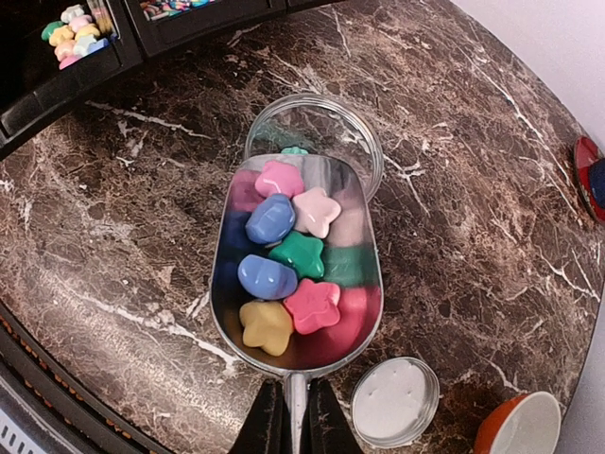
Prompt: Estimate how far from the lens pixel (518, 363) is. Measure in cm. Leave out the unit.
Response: 28.5

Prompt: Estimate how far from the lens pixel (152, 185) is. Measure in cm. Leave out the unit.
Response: 25.9

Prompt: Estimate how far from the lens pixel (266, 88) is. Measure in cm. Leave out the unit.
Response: 30.0

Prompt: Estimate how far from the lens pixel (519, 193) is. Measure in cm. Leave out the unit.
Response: 33.5

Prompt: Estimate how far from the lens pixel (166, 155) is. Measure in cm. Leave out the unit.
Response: 26.7

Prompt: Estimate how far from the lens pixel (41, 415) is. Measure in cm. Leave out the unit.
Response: 19.1

